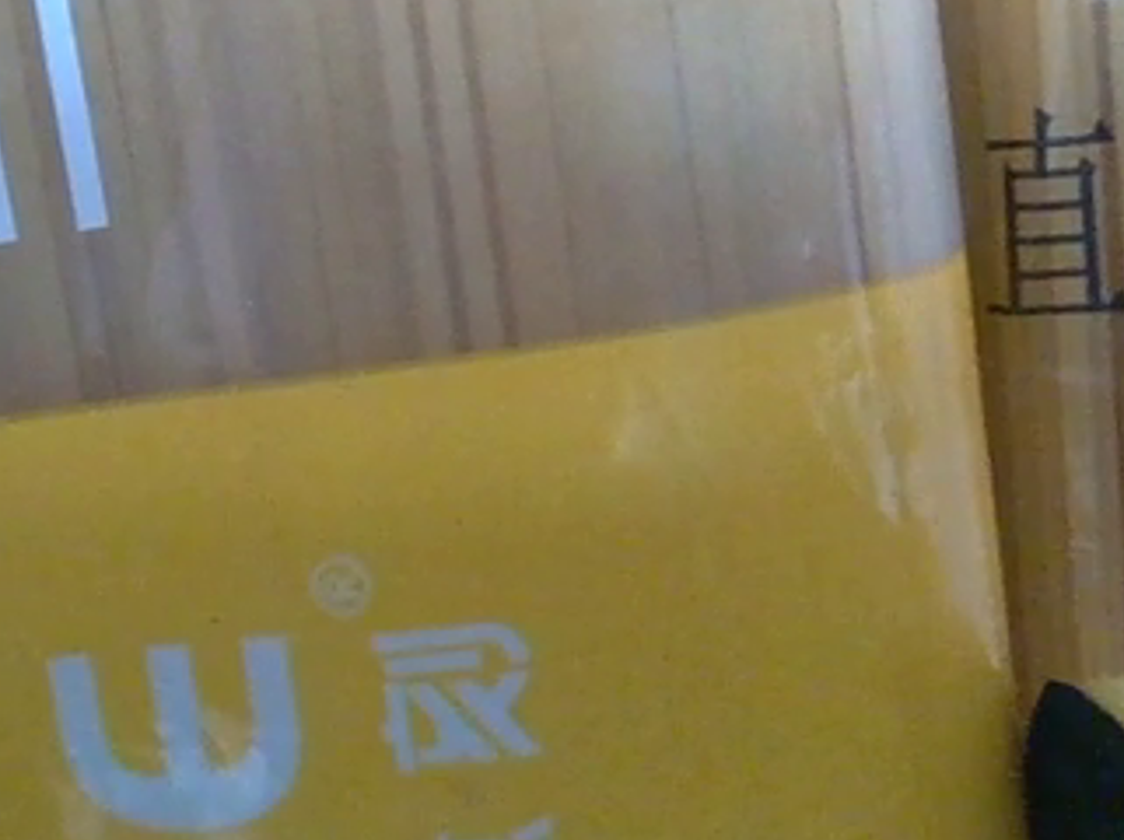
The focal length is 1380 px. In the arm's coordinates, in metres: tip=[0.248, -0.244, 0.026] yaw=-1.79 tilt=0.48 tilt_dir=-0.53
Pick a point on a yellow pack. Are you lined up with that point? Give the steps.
Yellow pack: pixel (393, 547)
Where the gripper would land: (407, 659)
Offset right in the picture ~ -0.004 m
Offset up in the picture ~ 0.014 m
Picture right, in the arm's axes = (cos(yaw), sin(yaw)) = (cos(-1.79), sin(-1.79)) = (-0.217, -0.976)
Picture up, in the arm's axes = (-sin(yaw), cos(yaw)) = (0.976, -0.217)
Move = offset right * picture right + offset up * picture up = -0.004 * (-0.217, -0.976) + 0.014 * (0.976, -0.217) = (0.015, 0.001) m
Goal = tip + move = (0.248, -0.244) + (0.015, 0.001) = (0.263, -0.243) m
Distance to move = sqrt(0.015**2 + 0.001**2) = 0.015 m
Lined up (within 0.02 m)? 0.015 < 0.02, so yes
